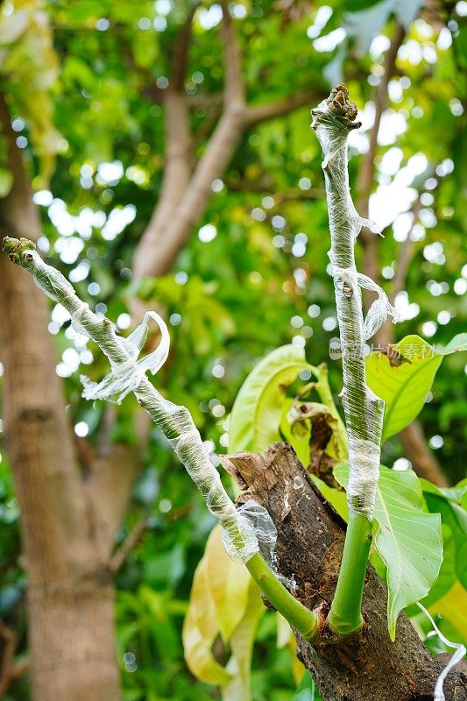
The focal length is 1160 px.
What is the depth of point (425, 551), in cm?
45.4
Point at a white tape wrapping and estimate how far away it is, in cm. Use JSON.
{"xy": [351, 303], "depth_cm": 41.7}
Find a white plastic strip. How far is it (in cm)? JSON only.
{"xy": [130, 366], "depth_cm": 42.9}
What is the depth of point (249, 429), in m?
0.596
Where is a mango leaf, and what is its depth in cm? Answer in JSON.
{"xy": [404, 539], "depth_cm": 45.5}
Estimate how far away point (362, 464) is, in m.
0.427
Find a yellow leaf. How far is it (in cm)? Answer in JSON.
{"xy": [201, 632], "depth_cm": 64.5}
